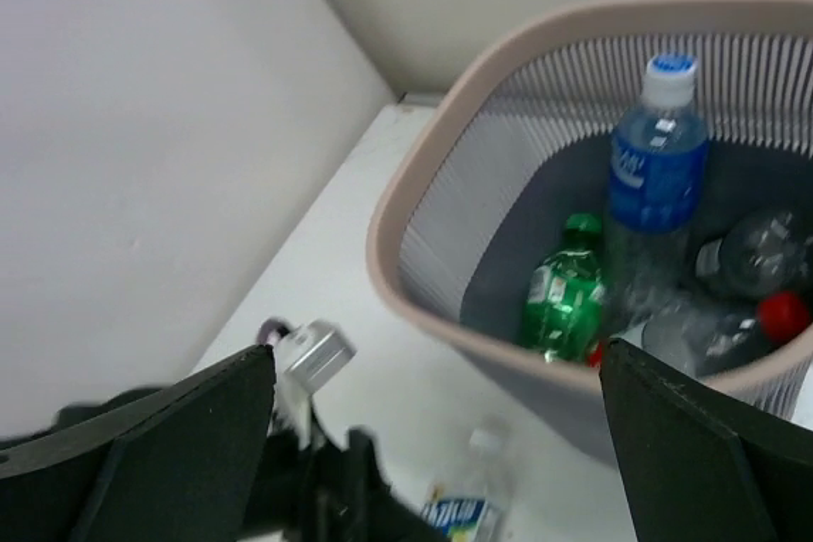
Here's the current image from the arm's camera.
[request] Looking at the image, does the blue-capped bottle @ (660, 141) sit to the right of the end effector? Answer yes or no.
[reply] yes
[request] does the gripper need to shift left to line up with the green bottle @ (562, 311)
Answer yes or no.
[reply] no
[request] For alignment with the bin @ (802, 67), would you move the gripper left or right?
[reply] right
[request] How much more must the gripper move forward for its fingers to be level with the bin? Roughly is fine.
[reply] 21 centimetres
